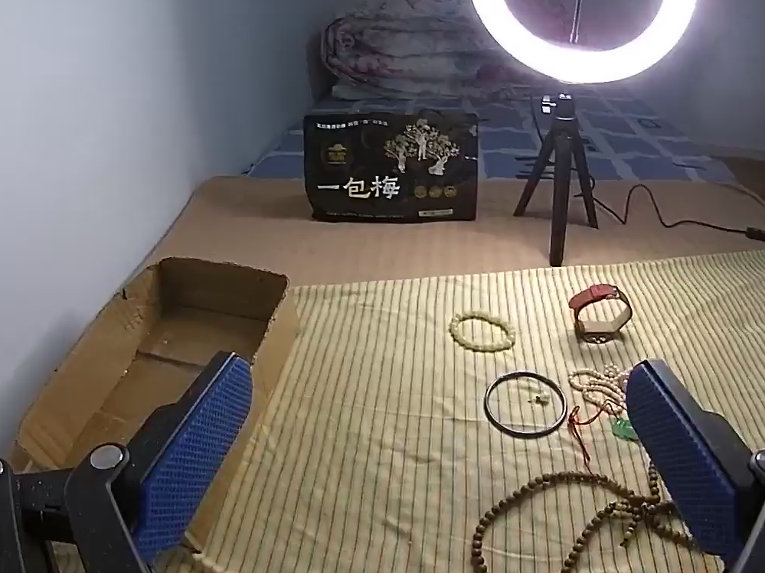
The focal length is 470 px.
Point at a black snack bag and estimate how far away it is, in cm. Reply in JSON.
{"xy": [371, 167], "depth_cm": 62.1}
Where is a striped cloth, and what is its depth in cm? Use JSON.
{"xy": [375, 464], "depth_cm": 32.0}
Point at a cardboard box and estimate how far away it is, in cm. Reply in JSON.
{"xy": [184, 312], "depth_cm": 44.6}
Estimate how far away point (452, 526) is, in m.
0.275
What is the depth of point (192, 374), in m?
0.377
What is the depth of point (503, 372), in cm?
40.2
